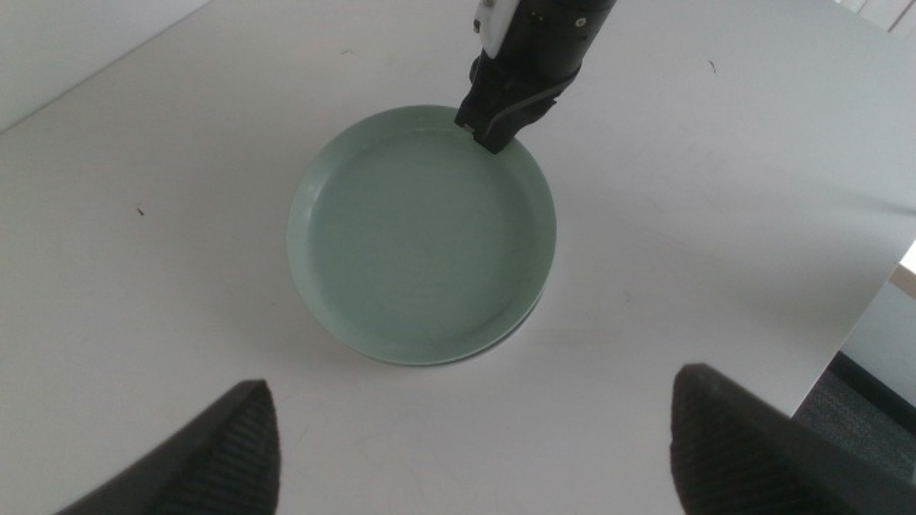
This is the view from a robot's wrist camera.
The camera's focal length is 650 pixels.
The green bowl at <421, 235> lies ahead of the gripper tips, along the gripper axis, by 32.6 centimetres.
Taken left-right from the claw, the green bowl at <421, 235> is located 2.9 centimetres left.
